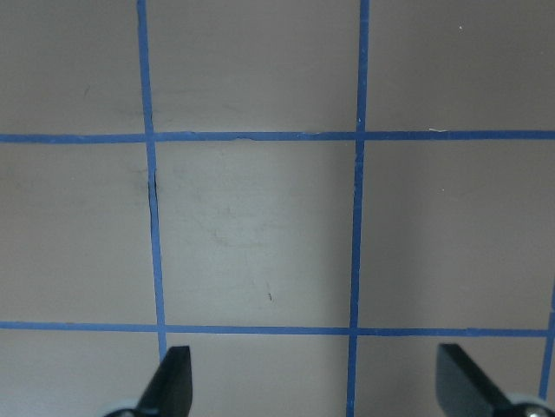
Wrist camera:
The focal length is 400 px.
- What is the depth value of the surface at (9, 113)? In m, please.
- Roughly 0.462 m from the viewpoint.
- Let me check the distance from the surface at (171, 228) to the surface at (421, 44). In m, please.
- It's about 0.350 m.
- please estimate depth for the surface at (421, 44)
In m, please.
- Depth: 0.431 m.
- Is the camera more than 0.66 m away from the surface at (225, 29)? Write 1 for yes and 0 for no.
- 0
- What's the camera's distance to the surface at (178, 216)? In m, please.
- Close to 0.477 m.
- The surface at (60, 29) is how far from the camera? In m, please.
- It's roughly 0.442 m from the lens.
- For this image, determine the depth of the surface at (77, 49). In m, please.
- It's about 0.446 m away.
